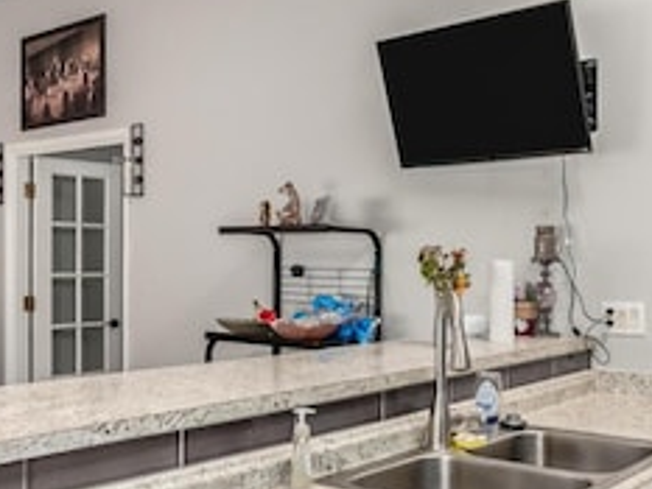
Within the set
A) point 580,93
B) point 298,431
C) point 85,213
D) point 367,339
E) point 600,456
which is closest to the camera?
point 298,431

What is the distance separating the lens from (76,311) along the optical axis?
19.6ft

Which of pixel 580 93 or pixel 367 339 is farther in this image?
pixel 367 339

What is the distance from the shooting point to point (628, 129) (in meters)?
2.85

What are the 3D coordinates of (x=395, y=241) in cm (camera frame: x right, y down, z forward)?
(30, -1, 360)

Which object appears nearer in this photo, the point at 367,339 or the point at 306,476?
the point at 306,476

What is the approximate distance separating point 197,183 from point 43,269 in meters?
1.69

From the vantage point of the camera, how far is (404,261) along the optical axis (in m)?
3.56

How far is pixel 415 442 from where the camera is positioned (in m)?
2.13

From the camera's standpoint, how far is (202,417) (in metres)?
1.69

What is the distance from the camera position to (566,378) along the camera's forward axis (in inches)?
110

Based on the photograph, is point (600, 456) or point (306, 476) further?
point (600, 456)

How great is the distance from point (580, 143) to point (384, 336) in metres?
1.24

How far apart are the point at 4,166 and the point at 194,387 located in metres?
4.22

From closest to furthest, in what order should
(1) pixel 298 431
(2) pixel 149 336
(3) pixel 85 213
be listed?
(1) pixel 298 431 < (2) pixel 149 336 < (3) pixel 85 213

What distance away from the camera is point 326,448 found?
1.90 meters

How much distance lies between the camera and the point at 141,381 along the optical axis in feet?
6.74

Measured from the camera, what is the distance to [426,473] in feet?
6.68

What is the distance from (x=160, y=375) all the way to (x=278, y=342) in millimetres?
1297

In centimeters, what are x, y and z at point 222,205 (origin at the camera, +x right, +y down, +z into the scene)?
(-48, -19, 438)

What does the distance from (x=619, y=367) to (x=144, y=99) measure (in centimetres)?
298

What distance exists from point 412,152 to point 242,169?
3.90 ft

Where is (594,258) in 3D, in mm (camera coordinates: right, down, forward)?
(939, 49, 2932)
